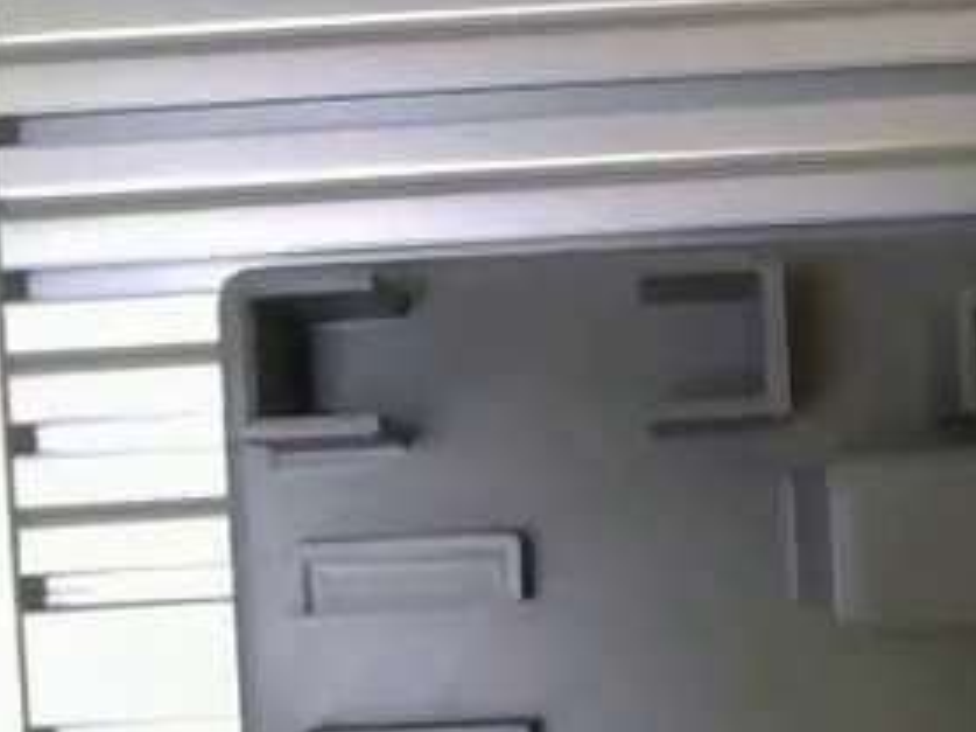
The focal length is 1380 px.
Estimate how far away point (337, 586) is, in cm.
34.2
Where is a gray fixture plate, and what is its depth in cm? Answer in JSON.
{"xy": [659, 684], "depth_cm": 34.9}
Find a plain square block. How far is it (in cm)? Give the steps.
Position in the image: (921, 537)
Edge pixels: (920, 453), (920, 632)
Size in the image = 632 - 453 = 179 px
Physical size ≈ 2.8 cm
Distance = focal length × physical size / size in the image = 1380 × 2.8 / 179 = 21.6 cm
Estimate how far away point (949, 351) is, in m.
0.323
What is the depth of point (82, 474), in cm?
35.7
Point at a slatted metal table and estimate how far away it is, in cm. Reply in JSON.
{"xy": [589, 19], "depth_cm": 35.7}
